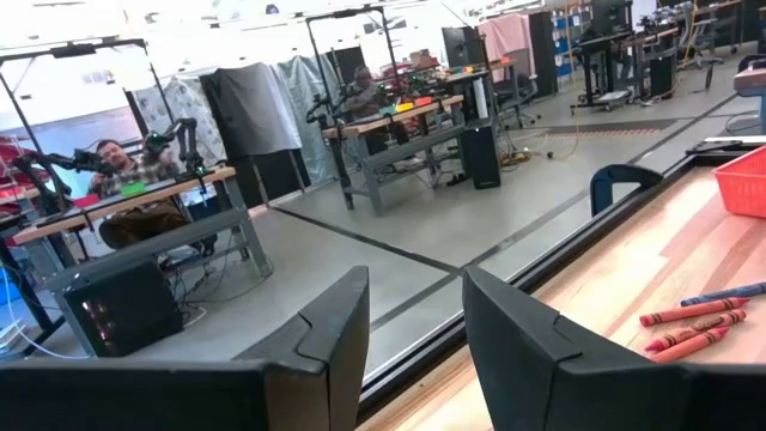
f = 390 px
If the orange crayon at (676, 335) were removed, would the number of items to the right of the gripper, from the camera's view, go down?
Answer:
yes
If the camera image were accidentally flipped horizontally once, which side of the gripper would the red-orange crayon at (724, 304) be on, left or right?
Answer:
left
